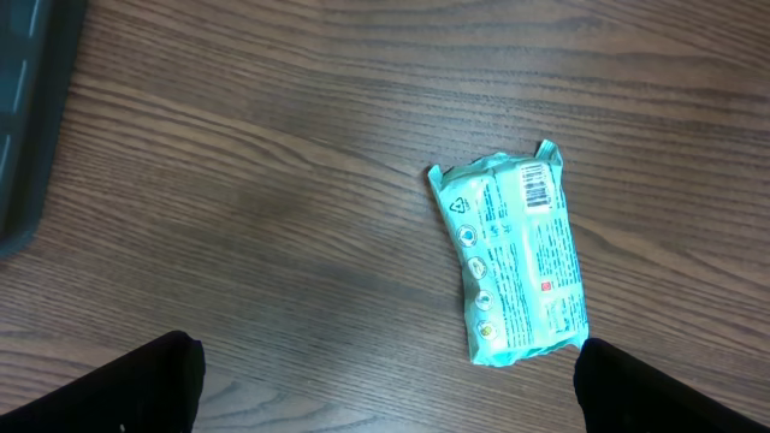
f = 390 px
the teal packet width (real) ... 7 cm
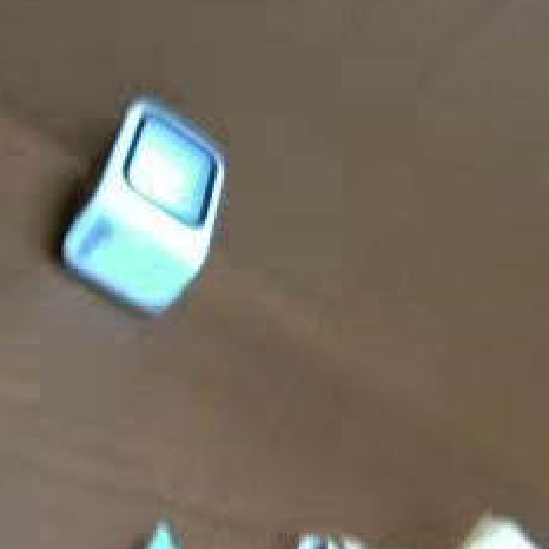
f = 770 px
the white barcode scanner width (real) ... 9 cm
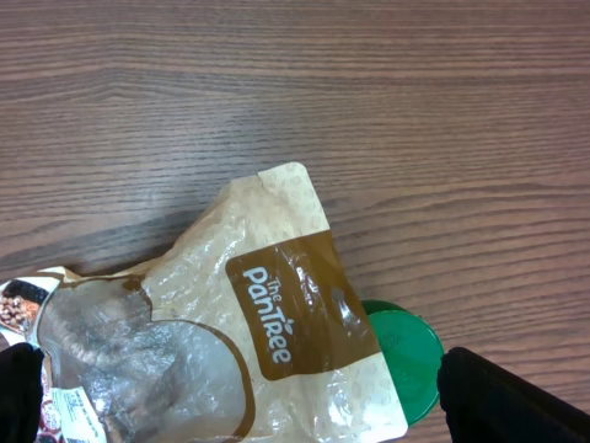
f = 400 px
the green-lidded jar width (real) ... 3 cm
